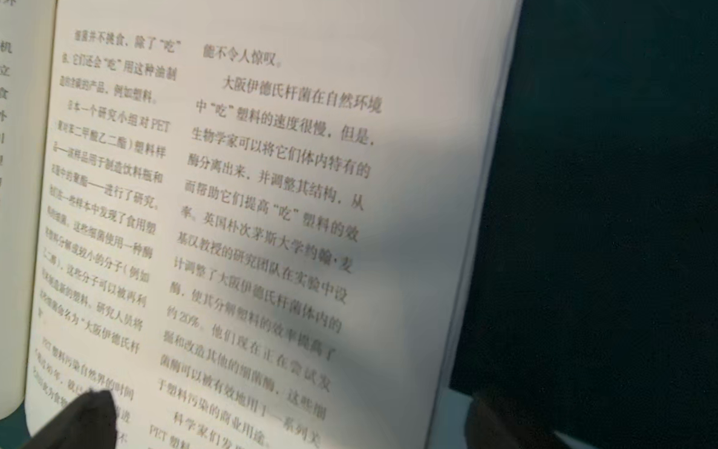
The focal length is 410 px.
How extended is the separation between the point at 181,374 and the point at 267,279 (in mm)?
52

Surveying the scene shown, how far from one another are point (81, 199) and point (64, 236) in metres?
0.020

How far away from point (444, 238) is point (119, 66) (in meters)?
0.131

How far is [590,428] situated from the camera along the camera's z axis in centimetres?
11.2

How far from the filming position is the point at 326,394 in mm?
130

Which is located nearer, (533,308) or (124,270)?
(533,308)

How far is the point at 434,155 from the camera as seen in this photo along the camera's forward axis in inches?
4.52

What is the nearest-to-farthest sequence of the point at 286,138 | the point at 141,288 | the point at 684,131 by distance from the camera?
the point at 684,131
the point at 286,138
the point at 141,288

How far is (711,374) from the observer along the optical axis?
4.14 inches

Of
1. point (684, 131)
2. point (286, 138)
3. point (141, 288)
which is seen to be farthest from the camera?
point (141, 288)

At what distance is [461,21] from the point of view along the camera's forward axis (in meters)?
0.109

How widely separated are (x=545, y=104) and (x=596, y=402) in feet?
0.220

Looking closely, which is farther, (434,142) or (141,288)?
(141,288)

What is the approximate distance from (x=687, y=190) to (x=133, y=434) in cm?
18.8

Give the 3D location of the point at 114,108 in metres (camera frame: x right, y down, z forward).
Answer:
(-0.095, -0.042, 0.142)

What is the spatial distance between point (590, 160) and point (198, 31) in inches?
4.71

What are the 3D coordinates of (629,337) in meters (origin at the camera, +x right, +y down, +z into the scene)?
(0.060, 0.024, 0.109)

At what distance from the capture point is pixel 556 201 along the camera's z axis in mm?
110

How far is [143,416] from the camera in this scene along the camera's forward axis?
15.2cm

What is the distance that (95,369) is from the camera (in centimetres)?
15.8

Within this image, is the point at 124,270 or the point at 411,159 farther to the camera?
the point at 124,270

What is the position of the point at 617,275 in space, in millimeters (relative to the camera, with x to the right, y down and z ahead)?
(58, 10, 108)

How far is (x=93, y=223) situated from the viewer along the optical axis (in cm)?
15.1
